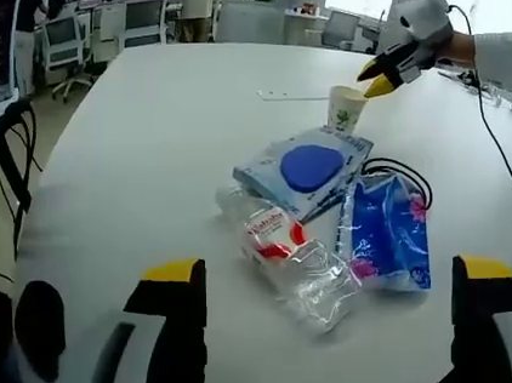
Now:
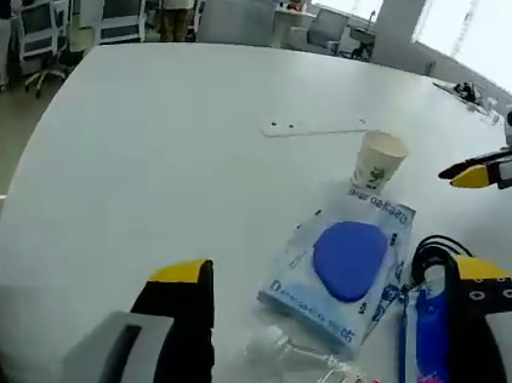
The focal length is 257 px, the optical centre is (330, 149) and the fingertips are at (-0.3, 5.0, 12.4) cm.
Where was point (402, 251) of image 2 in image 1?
[354, 167]
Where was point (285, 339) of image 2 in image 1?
[239, 189]
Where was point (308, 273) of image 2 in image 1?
[275, 170]
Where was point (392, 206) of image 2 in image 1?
[353, 139]
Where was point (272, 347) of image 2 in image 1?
[228, 191]
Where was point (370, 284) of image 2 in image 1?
[322, 184]
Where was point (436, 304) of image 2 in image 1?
[374, 200]
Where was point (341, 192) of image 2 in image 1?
[313, 129]
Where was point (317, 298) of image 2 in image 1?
[277, 185]
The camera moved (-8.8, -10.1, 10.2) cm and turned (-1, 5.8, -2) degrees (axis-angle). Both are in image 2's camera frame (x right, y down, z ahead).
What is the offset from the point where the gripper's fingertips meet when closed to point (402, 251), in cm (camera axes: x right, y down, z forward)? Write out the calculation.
In image 1: (354, 167)
Lens distortion: too large to triangulate
Depth by eye ≈ 28.0 cm
Right of the camera ≈ 8.6 cm
Down from the camera ≈ 12.2 cm
From the fingertips = (right, down, depth) - fingertips = (8.6, 12.2, 28.0) - (-0.3, 5.0, 12.4) = (8.9, 7.2, 15.6) cm
Would the fingertips close on that exact spot? no
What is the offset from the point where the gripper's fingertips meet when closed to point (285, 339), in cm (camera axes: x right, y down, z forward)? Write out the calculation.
In image 1: (239, 189)
Lens distortion: too large to triangulate
Depth by eye ≈ 14.4 cm
Right of the camera ≈ -3.2 cm
Down from the camera ≈ 13.7 cm
From the fingertips = (right, down, depth) - fingertips = (-3.2, 13.7, 14.4) - (-0.3, 5.0, 12.4) = (-2.9, 8.7, 2.0) cm
Would the fingertips close on that exact spot? no
